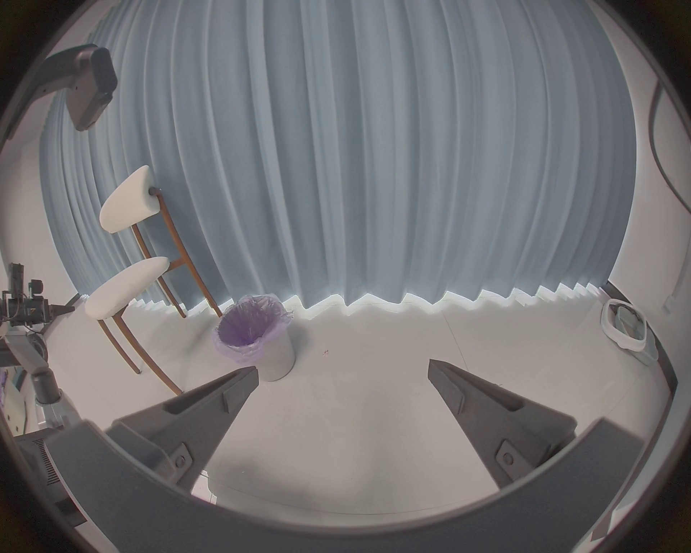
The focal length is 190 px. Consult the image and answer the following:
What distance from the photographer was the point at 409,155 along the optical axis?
520 millimetres

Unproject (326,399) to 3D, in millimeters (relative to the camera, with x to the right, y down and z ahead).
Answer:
(-54, 382, 516)

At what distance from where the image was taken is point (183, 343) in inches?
25.93

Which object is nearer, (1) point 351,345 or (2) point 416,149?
(2) point 416,149

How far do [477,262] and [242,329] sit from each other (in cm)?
98.2

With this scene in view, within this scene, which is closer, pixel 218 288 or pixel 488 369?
pixel 488 369

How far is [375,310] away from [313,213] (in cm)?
49.8

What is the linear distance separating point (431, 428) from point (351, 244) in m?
0.686

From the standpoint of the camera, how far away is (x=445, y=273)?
30.04 inches

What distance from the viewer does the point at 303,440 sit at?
0.406 metres

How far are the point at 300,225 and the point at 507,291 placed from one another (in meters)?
1.082

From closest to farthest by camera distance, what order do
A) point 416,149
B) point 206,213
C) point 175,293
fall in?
point 416,149
point 206,213
point 175,293

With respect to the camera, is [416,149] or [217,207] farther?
[217,207]

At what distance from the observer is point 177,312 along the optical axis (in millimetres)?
836

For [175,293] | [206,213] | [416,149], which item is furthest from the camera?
[175,293]

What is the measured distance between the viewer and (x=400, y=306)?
0.855 m

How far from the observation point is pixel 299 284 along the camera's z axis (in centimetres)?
81.0

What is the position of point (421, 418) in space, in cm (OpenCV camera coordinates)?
(22.9, 42.0, 44.5)

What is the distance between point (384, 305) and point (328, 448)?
24.47 inches

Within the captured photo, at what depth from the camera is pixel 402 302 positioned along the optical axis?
874 millimetres

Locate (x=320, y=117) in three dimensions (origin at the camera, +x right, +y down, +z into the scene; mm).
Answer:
(-74, -487, 469)

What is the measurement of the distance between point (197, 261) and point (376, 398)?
88.5 cm

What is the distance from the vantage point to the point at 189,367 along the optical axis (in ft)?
1.850
